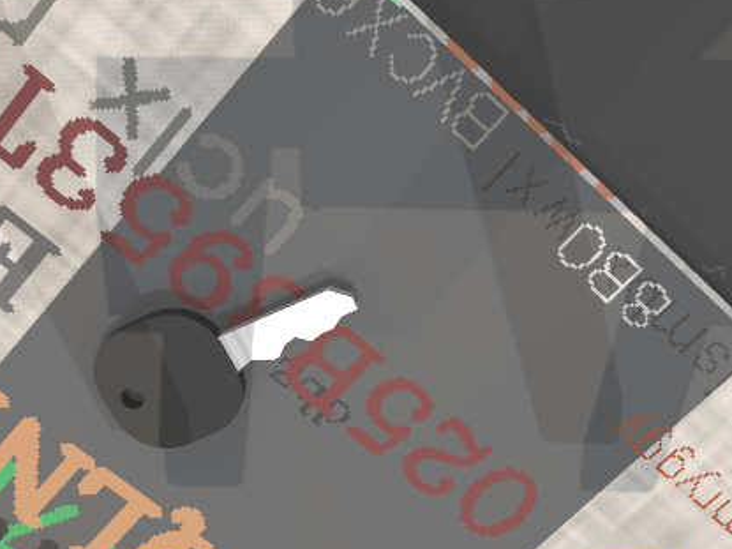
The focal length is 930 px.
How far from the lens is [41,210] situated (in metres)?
0.155

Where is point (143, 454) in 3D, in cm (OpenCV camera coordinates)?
(-4.0, 3.2, 16.9)

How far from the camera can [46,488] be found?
0.173m

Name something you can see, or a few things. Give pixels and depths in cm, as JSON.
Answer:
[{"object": "key", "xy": [198, 364], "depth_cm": 15.9}]

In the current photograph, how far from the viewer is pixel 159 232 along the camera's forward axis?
0.155 meters

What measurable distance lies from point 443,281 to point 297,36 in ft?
0.150

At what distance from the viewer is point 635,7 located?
0.461 feet

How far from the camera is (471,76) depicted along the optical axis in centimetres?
14.4

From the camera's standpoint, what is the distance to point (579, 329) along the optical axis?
0.156 m

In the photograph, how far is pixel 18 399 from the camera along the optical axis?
0.548ft

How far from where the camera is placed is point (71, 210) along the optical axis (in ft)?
0.509

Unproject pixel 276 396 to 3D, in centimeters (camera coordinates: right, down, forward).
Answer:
(-1.6, 2.1, 16.4)
